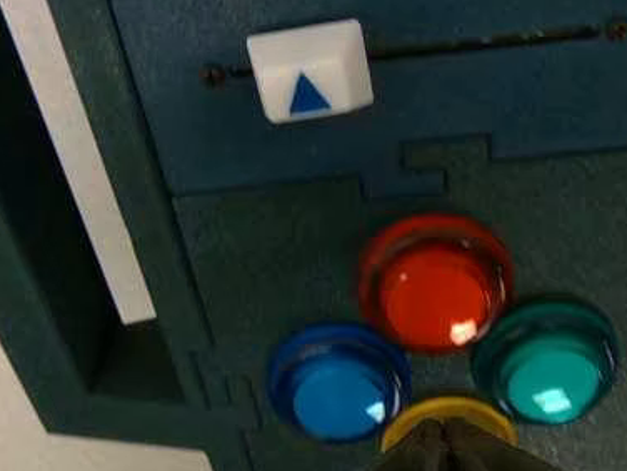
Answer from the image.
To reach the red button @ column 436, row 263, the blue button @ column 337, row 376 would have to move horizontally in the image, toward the right.
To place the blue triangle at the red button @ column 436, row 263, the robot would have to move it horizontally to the right in the image.
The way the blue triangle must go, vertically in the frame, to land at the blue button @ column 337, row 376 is down.
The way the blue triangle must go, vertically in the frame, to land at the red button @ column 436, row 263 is down.
